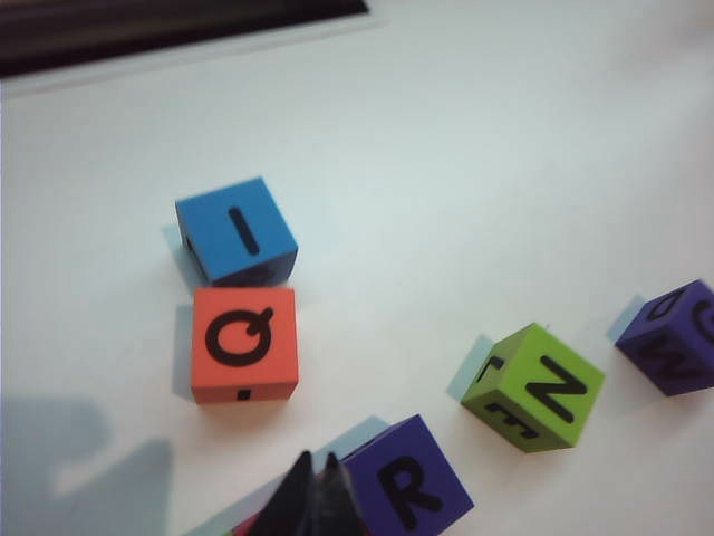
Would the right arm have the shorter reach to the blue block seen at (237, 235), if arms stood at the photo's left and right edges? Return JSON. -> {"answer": "no"}
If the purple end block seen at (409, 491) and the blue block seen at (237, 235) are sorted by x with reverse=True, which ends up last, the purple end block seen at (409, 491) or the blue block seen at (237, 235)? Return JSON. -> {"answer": "the blue block"}
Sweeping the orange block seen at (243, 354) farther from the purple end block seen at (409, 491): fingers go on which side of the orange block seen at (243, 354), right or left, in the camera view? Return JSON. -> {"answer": "right"}
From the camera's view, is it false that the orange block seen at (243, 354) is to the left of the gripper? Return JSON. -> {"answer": "no"}
